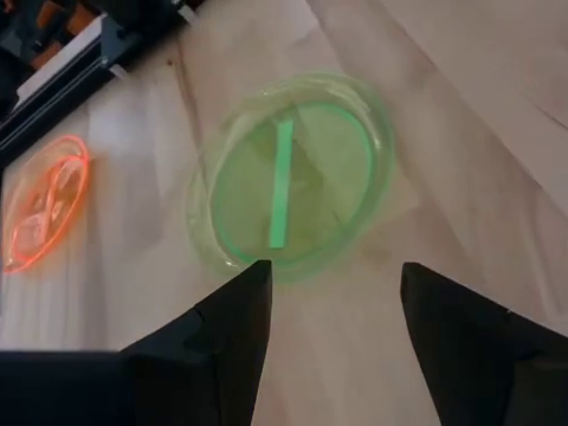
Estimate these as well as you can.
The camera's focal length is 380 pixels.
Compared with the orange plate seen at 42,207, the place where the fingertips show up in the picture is lower.
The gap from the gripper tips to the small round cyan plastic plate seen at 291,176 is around 15.9 cm.
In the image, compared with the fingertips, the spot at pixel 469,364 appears lower.
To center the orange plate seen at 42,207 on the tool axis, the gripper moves 30.0 cm left and 7.5 cm down.
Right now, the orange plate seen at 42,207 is 42.4 cm from the gripper tips.
